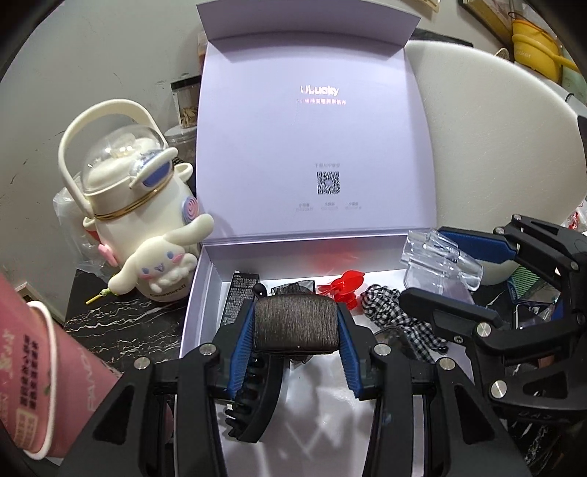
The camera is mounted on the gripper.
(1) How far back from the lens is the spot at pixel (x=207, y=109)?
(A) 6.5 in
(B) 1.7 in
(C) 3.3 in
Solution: A
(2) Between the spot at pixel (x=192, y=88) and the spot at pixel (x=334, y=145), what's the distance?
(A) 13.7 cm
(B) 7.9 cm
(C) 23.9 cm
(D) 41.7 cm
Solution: C
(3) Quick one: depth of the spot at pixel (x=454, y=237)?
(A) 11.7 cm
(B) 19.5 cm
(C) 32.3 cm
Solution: A
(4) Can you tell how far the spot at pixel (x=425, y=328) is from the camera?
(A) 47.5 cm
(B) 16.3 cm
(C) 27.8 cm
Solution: B
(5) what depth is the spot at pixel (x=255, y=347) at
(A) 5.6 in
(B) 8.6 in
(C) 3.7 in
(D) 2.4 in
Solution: C
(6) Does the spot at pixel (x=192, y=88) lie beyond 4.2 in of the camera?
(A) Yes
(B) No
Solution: A
